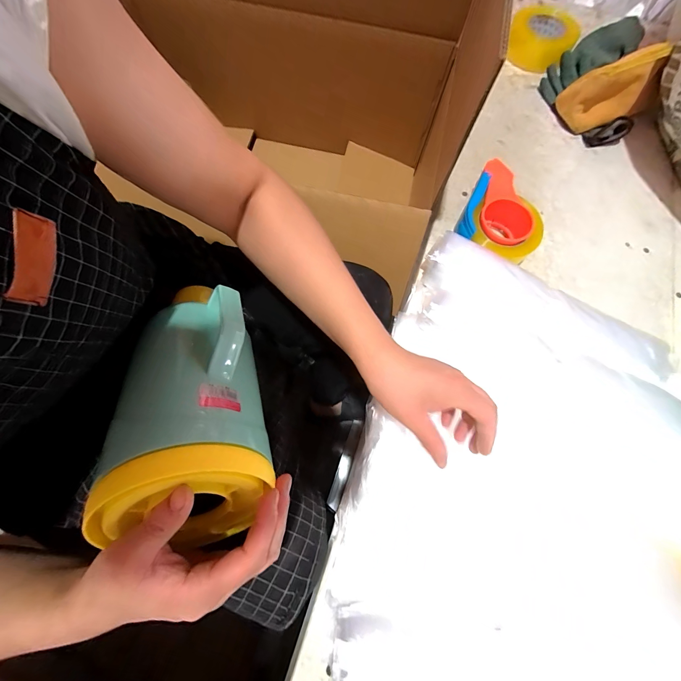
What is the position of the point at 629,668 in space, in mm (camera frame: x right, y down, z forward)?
(248, 281, 268)

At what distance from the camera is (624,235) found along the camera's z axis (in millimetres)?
536

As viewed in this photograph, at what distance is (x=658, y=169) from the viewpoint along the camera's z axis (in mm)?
594

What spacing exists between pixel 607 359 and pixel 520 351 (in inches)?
4.13

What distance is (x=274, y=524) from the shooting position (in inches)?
9.14

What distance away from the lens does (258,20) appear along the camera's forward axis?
666 mm

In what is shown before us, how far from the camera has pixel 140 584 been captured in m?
0.206

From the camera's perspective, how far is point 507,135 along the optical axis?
23.76 inches

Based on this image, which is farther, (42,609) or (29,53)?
(42,609)

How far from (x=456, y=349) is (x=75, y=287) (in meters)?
0.400

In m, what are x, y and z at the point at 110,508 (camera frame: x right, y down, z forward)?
(-0.155, 0.114, 0.211)

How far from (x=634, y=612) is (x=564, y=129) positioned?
76.2 centimetres

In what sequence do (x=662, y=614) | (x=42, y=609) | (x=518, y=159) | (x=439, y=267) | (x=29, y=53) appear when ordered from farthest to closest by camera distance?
1. (x=518, y=159)
2. (x=439, y=267)
3. (x=662, y=614)
4. (x=42, y=609)
5. (x=29, y=53)

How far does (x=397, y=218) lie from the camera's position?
0.472 metres

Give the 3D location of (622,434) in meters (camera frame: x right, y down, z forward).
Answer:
(0.306, 0.102, 0.338)

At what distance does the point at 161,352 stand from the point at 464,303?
1.225 ft

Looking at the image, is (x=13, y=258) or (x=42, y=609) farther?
(x=42, y=609)

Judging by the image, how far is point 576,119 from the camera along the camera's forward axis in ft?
1.931

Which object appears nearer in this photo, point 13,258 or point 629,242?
point 13,258

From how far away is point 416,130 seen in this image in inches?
30.70

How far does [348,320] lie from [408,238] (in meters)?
0.241

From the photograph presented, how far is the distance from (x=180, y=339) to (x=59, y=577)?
0.201 m

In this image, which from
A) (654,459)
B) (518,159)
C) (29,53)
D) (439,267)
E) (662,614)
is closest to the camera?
(29,53)
